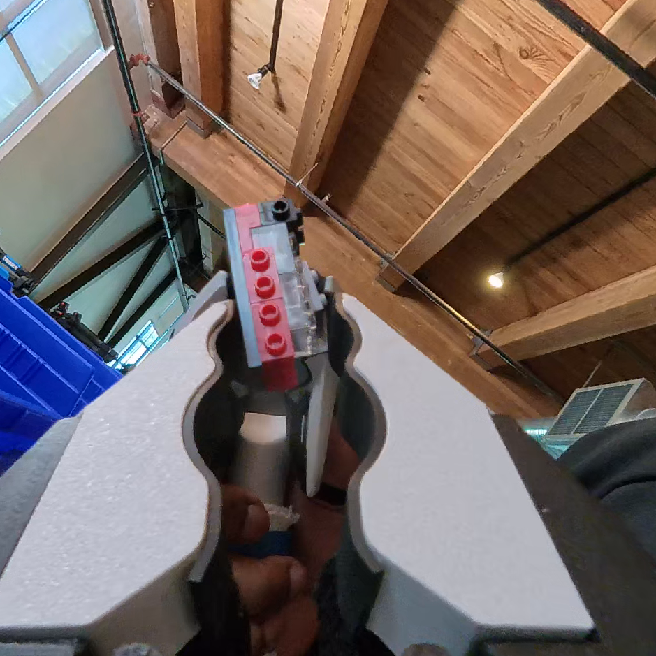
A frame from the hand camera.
is the spot at (x=490, y=597) behind the spot at (x=596, y=5) depth-wise
(Y/N)
Answer:
N.
Say how far the spot at (x=490, y=597) is from the spot at (x=252, y=513). (Unit: m) A rough figure will do.
Answer:
About 0.16 m.
how far apart the spot at (x=49, y=367) and the spot at (x=47, y=555)
(Unit: m) A rough figure will do.
Answer:
About 0.48 m.
What is the distance between the camera and the spot at (x=49, y=367) (m)? A rough figure will do.
Answer:
About 0.49 m.
Give me the depth of the spot at (x=304, y=33). (Unit: m) A rough figure will do.
Answer:
About 4.01 m.
